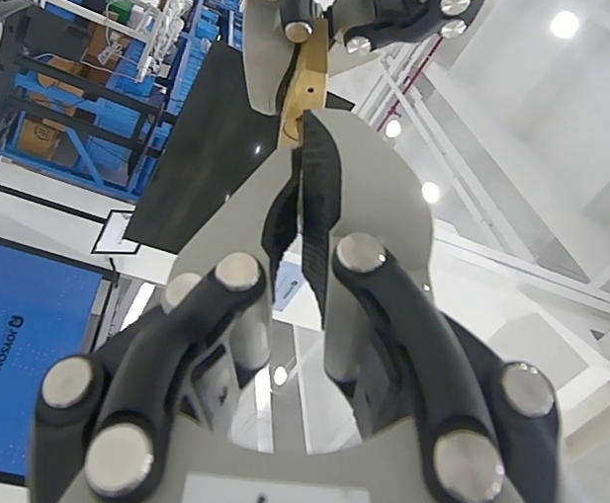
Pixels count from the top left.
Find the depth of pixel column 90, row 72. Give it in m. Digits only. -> 2.506
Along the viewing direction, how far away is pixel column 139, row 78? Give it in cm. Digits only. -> 238.6
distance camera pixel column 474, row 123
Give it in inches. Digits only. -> 206.0
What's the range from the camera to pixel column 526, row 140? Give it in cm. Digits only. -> 510.3
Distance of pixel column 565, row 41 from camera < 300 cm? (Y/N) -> N
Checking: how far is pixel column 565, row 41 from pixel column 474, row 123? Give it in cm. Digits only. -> 121.5
